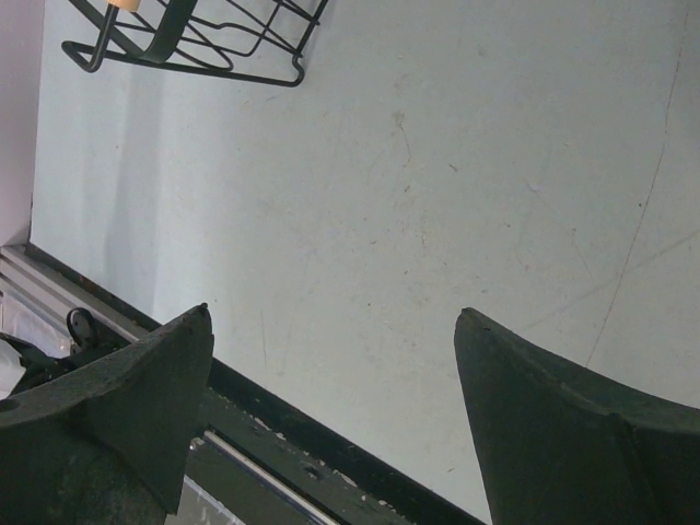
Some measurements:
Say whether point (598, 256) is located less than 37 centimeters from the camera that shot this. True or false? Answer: true
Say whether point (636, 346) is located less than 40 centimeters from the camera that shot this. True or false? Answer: true
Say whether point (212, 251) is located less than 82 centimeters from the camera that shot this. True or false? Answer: true
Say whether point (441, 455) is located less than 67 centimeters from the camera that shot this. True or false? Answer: true
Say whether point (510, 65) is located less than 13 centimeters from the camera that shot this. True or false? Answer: false
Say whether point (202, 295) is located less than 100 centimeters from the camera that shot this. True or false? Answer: true
